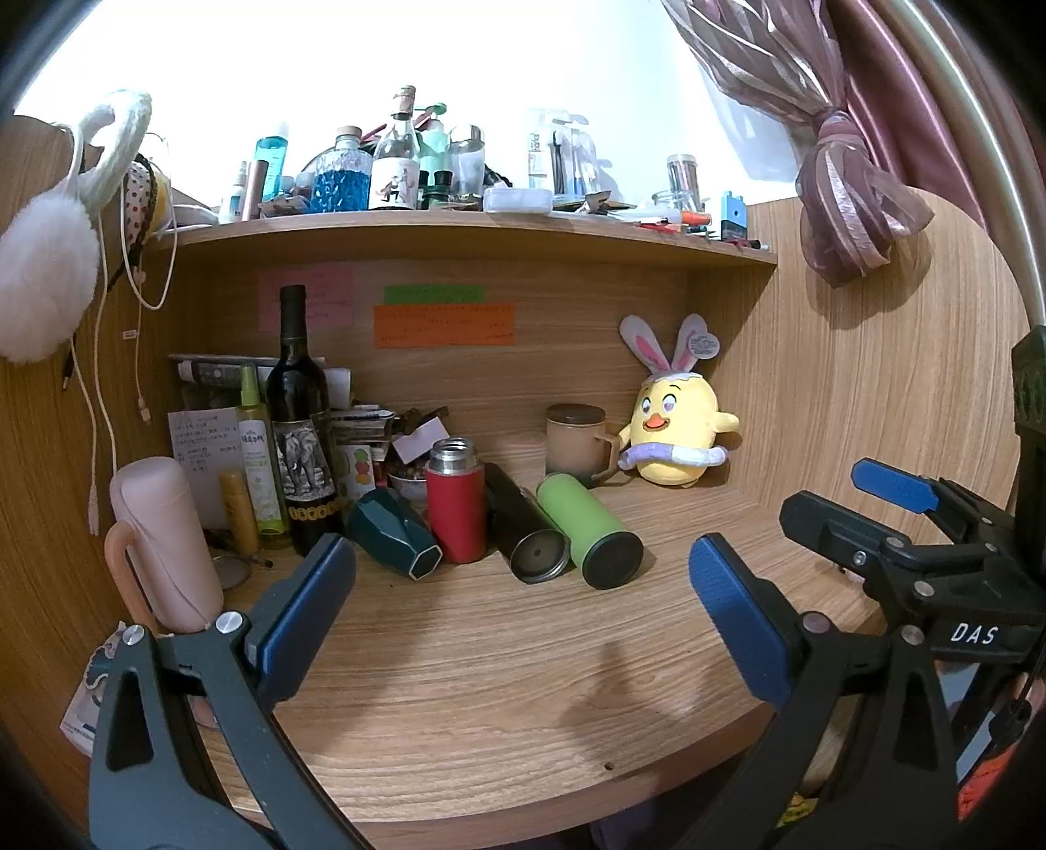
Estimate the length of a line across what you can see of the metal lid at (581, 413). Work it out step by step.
True size ≈ 8.7 cm
Edges: (546, 413), (605, 413)
Apparent size = 605 - 546 = 59 px
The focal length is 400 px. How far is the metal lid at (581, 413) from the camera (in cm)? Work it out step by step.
Depth = focal length * true size / apparent size = 400 * 8.7 / 59 = 59.0 cm
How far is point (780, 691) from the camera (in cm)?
5.5
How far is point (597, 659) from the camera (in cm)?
27.9
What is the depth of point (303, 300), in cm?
35.0
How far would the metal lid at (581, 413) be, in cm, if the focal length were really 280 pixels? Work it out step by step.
Depth = focal length * true size / apparent size = 280 * 8.7 / 59 = 41.3 cm
